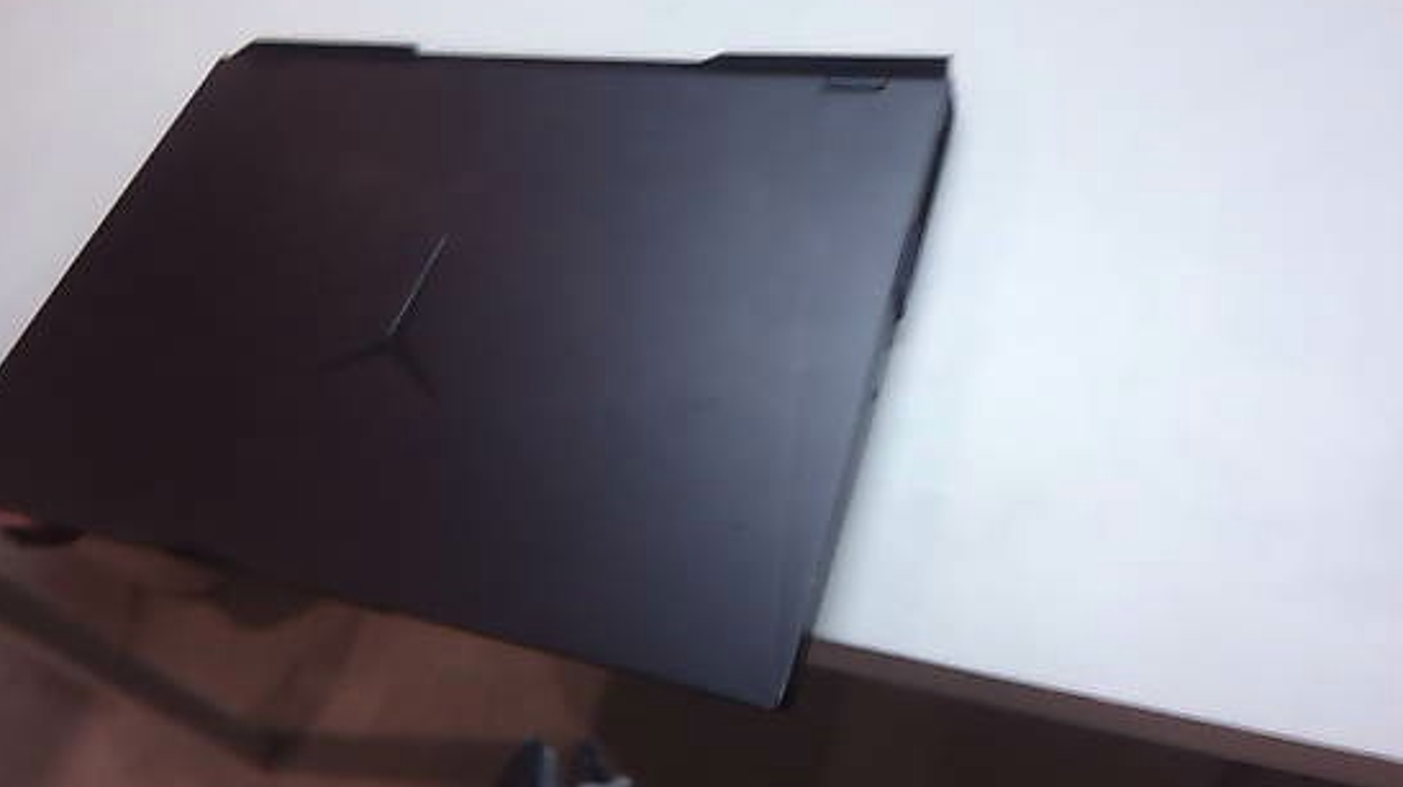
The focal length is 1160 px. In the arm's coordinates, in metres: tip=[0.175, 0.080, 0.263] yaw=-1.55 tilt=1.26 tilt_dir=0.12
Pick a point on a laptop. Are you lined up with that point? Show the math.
Laptop: pixel (501, 347)
Spot straight below the gripper: below the image
Error right in the image: about -0.125 m
Error up in the image: about 0.224 m
Image right, in the arm's axes = (cos(yaw), sin(yaw)) = (cos(-1.55), sin(-1.55)) = (0.021, -1.000)
Image up, in the arm's axes = (-sin(yaw), cos(yaw)) = (1.000, 0.021)
Move = error right * image right + error up * image up = -0.125 * (0.021, -1.000) + 0.224 * (1.000, 0.021) = (0.221, 0.130) m
New position = tip + move = (0.175, 0.080) + (0.221, 0.130) = (0.396, 0.210) m
Distance to move = sqrt(0.221^2 + 0.130^2) = 0.256 m
Lined up (within 0.02 m)? 0.256 >= 0.02, so no
